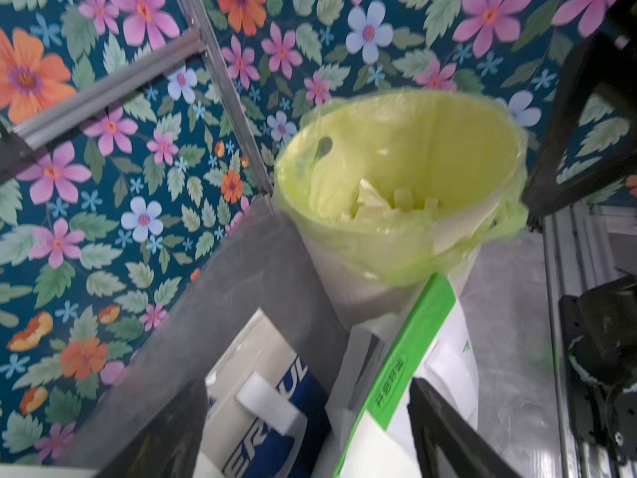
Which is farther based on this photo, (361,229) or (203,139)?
(203,139)

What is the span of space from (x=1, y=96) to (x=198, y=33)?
14.56 inches

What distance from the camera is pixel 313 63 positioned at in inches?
22.02

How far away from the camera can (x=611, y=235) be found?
0.513 m

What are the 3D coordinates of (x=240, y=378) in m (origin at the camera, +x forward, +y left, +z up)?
(0.239, 0.071, -0.118)

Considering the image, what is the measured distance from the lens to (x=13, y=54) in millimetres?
369

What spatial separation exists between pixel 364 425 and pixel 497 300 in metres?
0.408

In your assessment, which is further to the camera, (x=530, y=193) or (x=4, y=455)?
(x=4, y=455)

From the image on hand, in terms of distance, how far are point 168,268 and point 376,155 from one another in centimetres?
53.3

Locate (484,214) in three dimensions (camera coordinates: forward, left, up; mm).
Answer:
(235, -143, 20)

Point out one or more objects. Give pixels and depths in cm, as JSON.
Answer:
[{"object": "green-banded bag", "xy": [406, 359], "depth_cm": 21.6}, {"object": "bin", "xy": [398, 251], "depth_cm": 24.5}]

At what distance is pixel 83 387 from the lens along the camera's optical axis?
513 millimetres

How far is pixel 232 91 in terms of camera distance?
2.192 ft

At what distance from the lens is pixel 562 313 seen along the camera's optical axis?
43.9 cm

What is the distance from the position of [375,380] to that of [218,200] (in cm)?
65.4

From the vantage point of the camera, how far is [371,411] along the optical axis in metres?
0.196

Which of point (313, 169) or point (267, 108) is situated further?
point (267, 108)

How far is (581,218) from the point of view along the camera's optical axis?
550 millimetres
